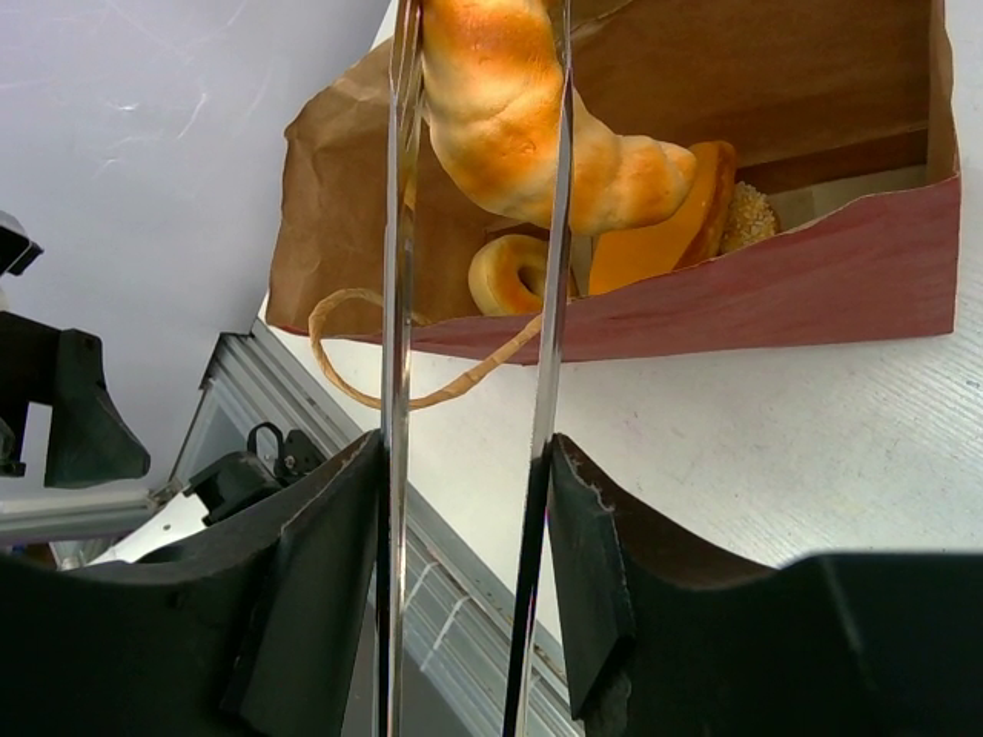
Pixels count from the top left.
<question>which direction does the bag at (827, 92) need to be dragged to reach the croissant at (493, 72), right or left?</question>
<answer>left</answer>
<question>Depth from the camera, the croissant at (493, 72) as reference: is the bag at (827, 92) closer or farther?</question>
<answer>farther</answer>
